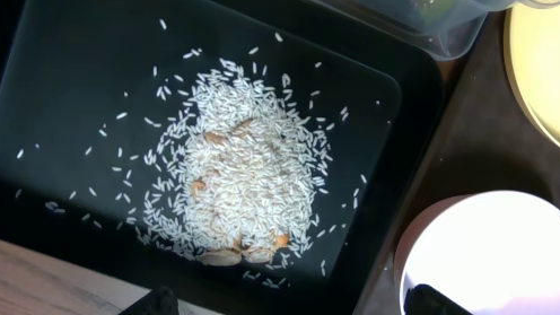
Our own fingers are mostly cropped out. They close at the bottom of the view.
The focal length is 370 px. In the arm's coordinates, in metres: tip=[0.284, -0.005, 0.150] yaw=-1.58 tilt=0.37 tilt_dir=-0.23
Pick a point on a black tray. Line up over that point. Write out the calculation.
Black tray: at (5, 106)
Where the gripper would land: (268, 205)
Error right in the image ≈ -0.170 m
Error up in the image ≈ 0.062 m
Image right, in the arm's axes = (cos(yaw), sin(yaw)) = (cos(-1.58), sin(-1.58)) = (-0.009, -1.000)
Image up, in the arm's axes = (-sin(yaw), cos(yaw)) = (1.000, -0.009)
Move = error right × image right + error up × image up = -0.170 × (-0.009, -1.000) + 0.062 × (1.000, -0.009) = (0.064, 0.169) m
Goal = tip + move = (0.284, -0.005) + (0.064, 0.169) = (0.348, 0.164) m
Length of the move = √(0.064² + 0.169²) = 0.181 m
Lined up already (within 0.02 m)? 0.181 ≥ 0.02, so no
